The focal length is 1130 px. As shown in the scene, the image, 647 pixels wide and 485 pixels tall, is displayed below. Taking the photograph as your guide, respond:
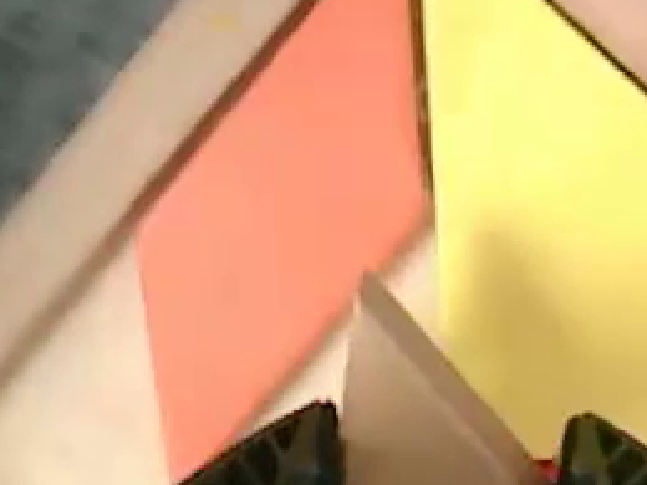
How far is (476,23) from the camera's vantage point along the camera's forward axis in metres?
0.131

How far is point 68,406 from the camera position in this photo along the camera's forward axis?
0.152m

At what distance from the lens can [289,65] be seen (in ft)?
0.441

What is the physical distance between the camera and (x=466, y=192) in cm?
13.5

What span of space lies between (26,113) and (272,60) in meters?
0.033

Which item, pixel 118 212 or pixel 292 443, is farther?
pixel 118 212

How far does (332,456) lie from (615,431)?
0.099 ft

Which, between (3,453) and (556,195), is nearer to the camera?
(556,195)

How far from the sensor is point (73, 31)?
14.3 centimetres

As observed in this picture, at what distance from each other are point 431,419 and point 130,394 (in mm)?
51

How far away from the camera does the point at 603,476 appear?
4.31 inches

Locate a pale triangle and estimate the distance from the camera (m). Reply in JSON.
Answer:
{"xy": [396, 396], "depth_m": 0.117}

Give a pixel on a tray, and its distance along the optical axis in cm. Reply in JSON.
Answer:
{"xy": [13, 284], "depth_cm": 14.3}

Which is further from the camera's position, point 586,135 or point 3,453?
point 3,453

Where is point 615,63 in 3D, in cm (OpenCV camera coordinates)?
(3.4, -2.1, 13.1)

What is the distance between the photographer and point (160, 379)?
14.8cm

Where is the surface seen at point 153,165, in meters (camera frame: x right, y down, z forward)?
(-0.020, -0.009, 0.139)

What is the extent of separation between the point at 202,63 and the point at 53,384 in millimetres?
48

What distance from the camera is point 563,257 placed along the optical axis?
135mm
